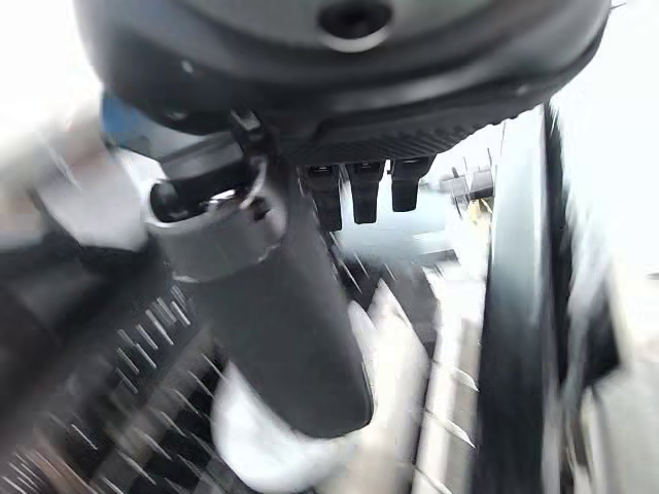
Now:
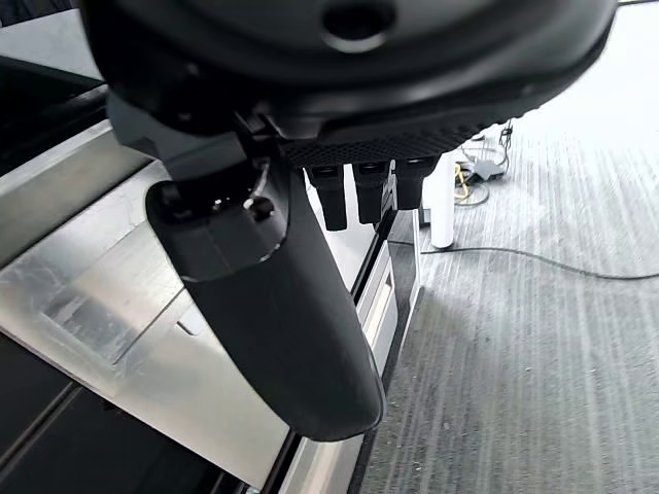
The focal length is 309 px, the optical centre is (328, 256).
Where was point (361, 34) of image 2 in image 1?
on the gripper
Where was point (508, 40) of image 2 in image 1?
on the gripper
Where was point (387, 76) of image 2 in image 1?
on the gripper
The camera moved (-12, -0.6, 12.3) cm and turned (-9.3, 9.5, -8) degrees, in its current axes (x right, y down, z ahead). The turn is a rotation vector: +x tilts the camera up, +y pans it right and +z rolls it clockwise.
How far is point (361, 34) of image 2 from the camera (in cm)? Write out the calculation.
Match in image 1: it moves with the camera, so can't triangulate
Estimated depth ≈ 4.2 cm
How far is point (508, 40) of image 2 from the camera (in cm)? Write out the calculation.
Match in image 1: it moves with the camera, so can't triangulate
Estimated depth ≈ 4.2 cm
